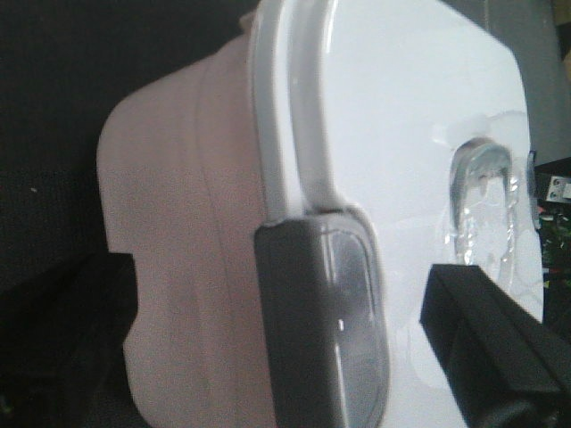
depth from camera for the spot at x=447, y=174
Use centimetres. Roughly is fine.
Looks like 19 cm.
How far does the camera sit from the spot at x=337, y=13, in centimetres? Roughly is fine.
Somewhere near 13 cm.
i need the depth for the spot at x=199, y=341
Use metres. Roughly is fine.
Around 0.16 m.
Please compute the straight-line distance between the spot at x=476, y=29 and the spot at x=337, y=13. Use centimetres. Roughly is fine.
It's about 12 cm.
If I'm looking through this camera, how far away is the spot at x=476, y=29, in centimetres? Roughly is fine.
Close to 21 cm.
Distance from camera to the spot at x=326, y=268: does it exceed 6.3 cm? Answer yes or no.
yes
